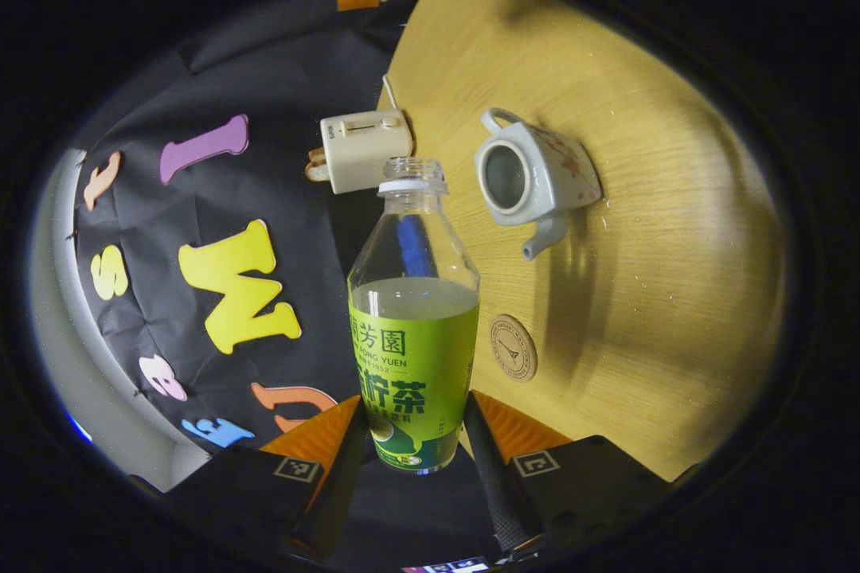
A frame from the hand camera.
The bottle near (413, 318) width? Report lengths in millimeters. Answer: Something like 53 mm.
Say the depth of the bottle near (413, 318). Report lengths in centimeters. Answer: The bottle near (413, 318) sits about 9.2 cm away.
